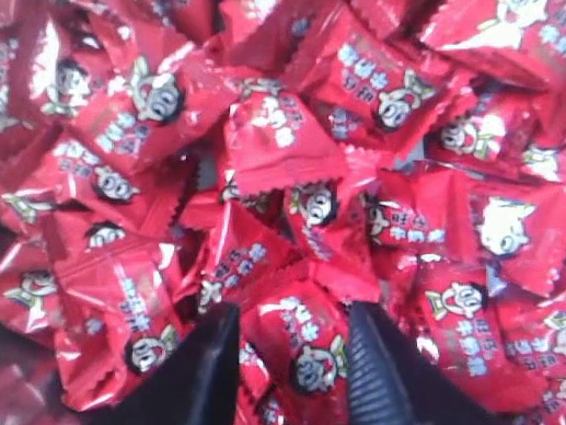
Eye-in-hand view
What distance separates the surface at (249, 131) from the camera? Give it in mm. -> The camera sees the surface at (249, 131) at a depth of 128 mm.
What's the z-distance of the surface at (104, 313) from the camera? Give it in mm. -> The camera is separated from the surface at (104, 313) by 147 mm.
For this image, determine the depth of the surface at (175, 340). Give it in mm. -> The camera is separated from the surface at (175, 340) by 146 mm.
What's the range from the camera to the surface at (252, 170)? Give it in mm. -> The picture puts the surface at (252, 170) at a depth of 127 mm.
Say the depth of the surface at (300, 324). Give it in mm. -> The distance from the camera to the surface at (300, 324) is 145 mm.
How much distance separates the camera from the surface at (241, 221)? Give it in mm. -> The distance from the camera to the surface at (241, 221) is 144 mm.
